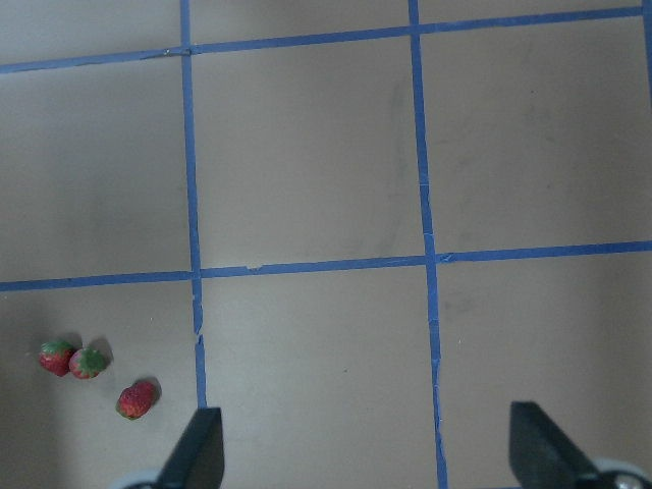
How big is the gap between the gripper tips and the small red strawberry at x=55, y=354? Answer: About 0.430 metres.
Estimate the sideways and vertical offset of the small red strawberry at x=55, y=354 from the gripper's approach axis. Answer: Left by 0.290 metres, then down by 0.084 metres.
